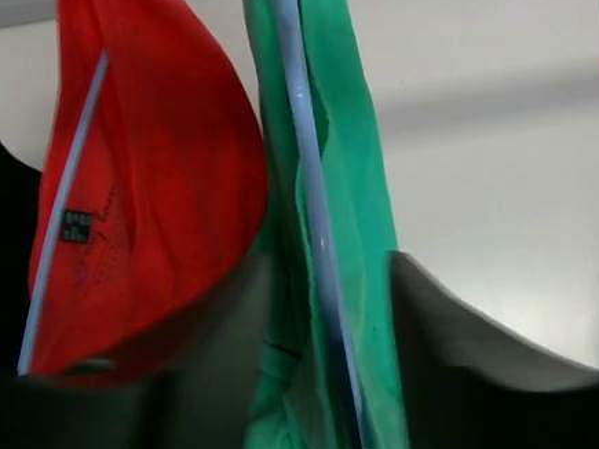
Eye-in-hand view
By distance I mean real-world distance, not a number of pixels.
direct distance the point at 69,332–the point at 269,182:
0.165 m
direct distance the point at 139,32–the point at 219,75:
0.068 m
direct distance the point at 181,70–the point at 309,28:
0.076 m
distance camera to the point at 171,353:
0.082 m
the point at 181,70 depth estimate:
0.282 m
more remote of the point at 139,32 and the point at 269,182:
The point at 269,182
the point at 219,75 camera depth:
0.308 m
